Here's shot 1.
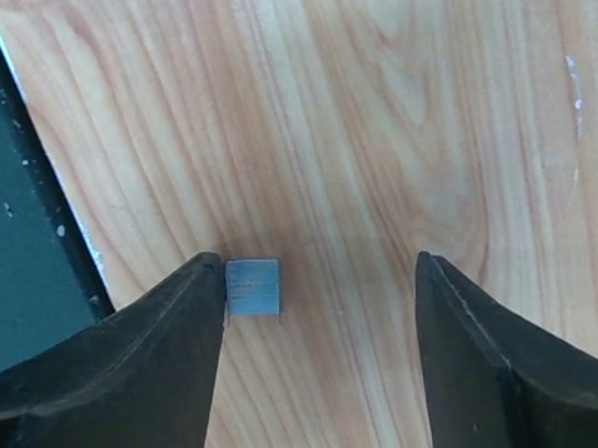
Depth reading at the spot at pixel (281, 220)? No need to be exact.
150mm.
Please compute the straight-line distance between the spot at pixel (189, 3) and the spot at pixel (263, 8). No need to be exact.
15mm.
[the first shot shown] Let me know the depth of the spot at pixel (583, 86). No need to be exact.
141mm.
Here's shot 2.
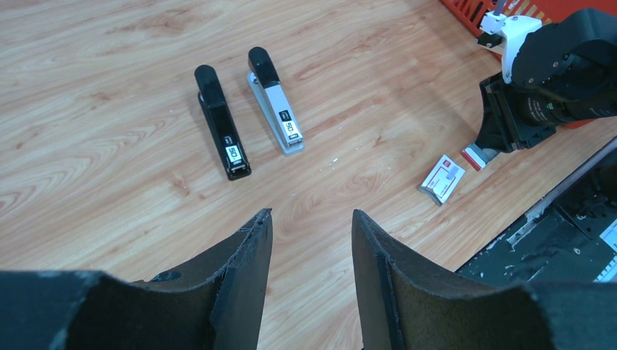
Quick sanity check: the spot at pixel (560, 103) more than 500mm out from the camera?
No.
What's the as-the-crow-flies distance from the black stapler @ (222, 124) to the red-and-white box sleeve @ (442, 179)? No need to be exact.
309mm.
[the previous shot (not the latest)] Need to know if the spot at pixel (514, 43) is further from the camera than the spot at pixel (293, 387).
No.
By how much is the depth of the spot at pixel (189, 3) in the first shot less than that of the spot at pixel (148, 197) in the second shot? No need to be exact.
262mm.
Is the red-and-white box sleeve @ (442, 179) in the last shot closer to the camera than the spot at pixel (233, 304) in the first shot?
No.
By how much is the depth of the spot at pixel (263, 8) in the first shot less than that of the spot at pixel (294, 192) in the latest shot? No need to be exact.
289mm.
